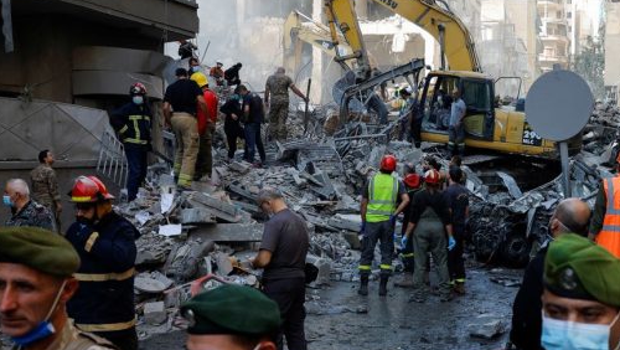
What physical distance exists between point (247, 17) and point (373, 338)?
40113 millimetres

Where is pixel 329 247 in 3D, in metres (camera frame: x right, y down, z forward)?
(0.33, 1.22, 12.33)

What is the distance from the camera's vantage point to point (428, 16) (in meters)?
19.1

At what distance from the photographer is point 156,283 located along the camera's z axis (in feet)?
30.5

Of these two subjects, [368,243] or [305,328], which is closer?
[305,328]

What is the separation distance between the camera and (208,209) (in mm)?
11130

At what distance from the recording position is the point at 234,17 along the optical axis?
46740 millimetres

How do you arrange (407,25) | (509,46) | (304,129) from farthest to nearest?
(509,46), (407,25), (304,129)

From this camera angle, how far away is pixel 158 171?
14686 millimetres

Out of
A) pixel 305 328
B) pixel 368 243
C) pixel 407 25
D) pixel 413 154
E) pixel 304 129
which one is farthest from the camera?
pixel 407 25

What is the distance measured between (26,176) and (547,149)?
10957mm

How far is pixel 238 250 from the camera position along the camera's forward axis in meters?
10.9

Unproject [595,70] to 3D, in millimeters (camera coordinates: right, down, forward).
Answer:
(23362, -8584, 58440)

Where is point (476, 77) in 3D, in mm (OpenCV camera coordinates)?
(3902, -2278, 16919)

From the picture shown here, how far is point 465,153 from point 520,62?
5610cm

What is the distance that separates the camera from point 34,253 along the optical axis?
256 centimetres

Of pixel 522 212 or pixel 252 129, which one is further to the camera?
pixel 252 129

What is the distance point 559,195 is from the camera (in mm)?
11949

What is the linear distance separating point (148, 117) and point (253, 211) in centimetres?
239

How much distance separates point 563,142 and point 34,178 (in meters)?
6.69

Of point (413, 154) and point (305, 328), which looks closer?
point (305, 328)

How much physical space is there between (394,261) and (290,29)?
17.1 metres

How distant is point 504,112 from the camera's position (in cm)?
1690
